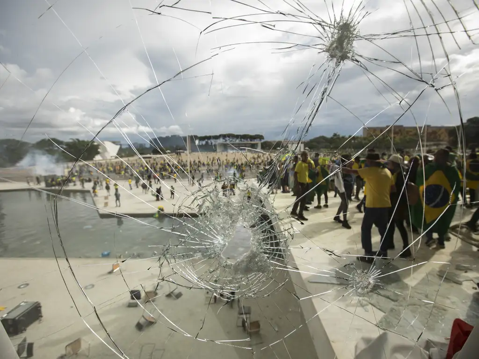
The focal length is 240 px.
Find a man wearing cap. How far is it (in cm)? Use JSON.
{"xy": [374, 204], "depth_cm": 408.2}
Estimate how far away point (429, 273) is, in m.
4.305
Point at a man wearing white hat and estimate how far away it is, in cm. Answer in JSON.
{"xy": [398, 206], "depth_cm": 400.2}
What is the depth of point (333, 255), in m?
4.409
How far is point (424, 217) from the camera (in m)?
3.865
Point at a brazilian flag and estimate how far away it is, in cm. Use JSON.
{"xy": [436, 198], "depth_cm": 370.3}
